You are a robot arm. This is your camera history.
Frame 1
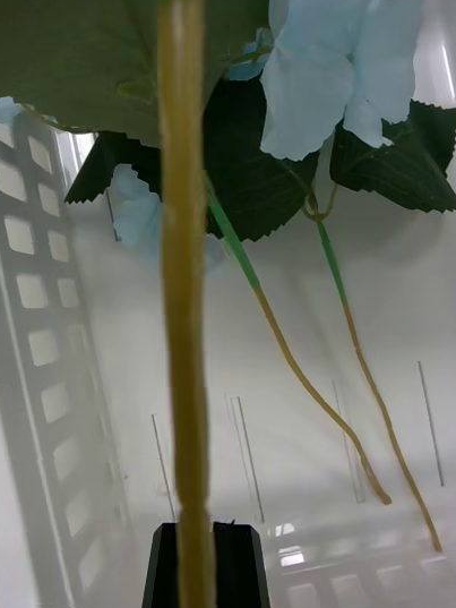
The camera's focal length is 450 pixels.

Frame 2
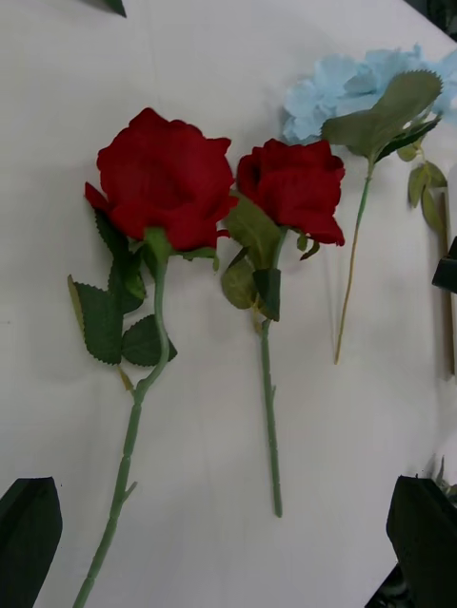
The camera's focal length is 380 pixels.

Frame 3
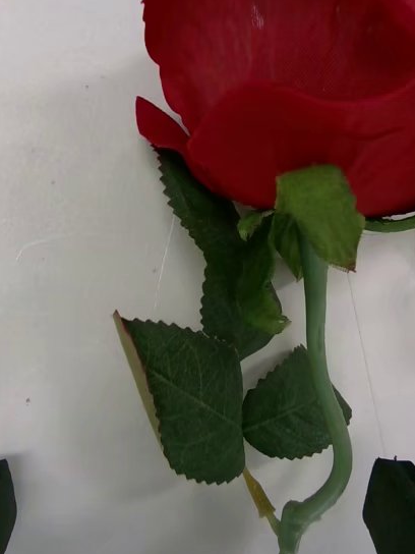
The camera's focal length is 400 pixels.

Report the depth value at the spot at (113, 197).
11.3 cm
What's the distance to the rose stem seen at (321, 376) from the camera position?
10.2 cm
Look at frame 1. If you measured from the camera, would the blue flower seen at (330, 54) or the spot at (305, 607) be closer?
the blue flower seen at (330, 54)
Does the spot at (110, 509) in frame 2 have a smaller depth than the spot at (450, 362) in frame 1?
yes
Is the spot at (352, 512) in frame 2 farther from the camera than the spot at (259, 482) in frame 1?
yes
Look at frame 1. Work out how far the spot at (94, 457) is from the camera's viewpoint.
22.4 cm
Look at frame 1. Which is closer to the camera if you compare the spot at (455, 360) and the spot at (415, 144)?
the spot at (415, 144)
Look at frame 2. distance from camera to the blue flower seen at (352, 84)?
27.5 cm
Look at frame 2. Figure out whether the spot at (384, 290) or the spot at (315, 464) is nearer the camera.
the spot at (315, 464)
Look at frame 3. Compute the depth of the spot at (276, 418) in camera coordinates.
11.7 cm
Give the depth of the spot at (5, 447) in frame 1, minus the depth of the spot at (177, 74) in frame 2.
-10.4 cm
